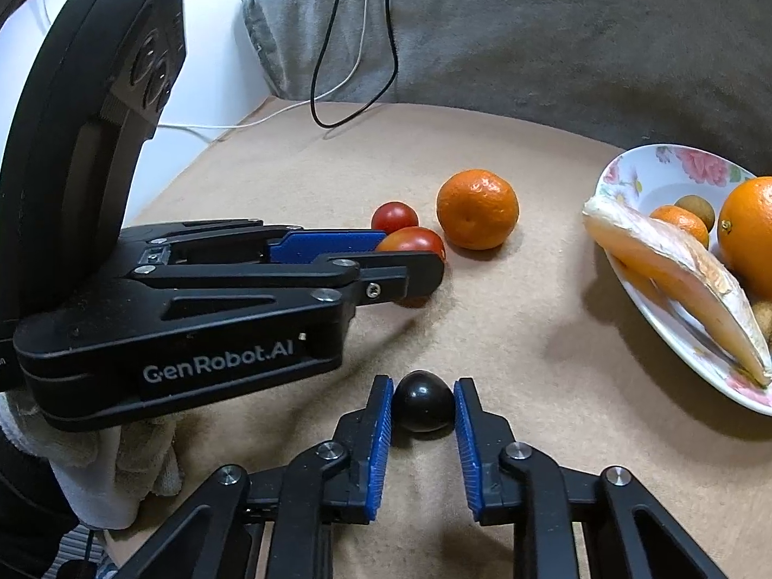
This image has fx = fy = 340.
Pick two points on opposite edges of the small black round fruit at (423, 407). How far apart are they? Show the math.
True size ≈ 2.4 cm
Edges: (423, 370), (423, 437)
Apparent size = 437 - 370 = 67 px
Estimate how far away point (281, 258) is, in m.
0.13
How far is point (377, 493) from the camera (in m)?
0.07
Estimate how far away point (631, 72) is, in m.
0.16
